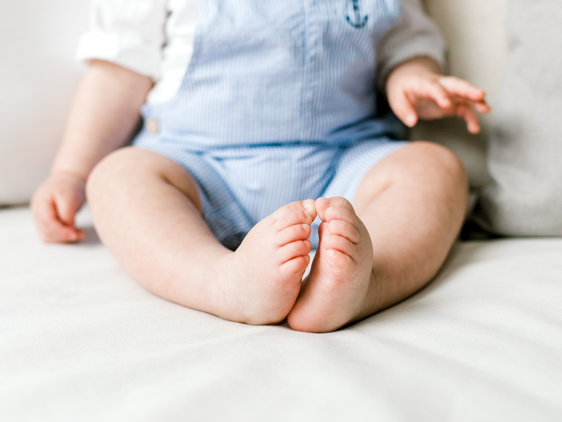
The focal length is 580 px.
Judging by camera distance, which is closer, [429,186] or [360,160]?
[429,186]

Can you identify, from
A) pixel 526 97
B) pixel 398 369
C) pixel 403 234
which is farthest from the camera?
pixel 526 97

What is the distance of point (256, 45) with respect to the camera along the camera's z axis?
2.44ft

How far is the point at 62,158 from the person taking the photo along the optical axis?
0.82 meters

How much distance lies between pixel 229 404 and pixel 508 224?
0.51 metres

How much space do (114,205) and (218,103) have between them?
0.70ft

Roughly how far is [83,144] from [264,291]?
1.55 ft

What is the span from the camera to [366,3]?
2.51ft

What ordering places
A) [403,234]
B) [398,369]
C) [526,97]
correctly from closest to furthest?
[398,369], [403,234], [526,97]

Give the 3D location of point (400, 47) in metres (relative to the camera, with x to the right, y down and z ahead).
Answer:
(0.18, -0.24, 0.85)

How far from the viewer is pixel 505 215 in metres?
0.74

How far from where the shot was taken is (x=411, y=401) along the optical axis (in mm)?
350

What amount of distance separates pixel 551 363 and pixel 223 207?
44 centimetres

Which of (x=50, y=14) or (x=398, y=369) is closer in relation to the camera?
(x=398, y=369)

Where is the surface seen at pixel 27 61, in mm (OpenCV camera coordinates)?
(-361, -212, 829)

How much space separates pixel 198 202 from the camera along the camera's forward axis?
690 mm

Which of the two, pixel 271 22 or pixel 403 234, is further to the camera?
pixel 271 22

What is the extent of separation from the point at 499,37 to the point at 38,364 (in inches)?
29.7

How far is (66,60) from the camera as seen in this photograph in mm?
854

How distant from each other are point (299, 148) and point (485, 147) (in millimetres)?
299

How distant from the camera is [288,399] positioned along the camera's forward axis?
0.36 metres

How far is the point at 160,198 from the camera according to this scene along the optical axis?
61cm

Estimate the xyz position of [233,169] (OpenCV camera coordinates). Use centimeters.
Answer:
(-6, -5, 75)
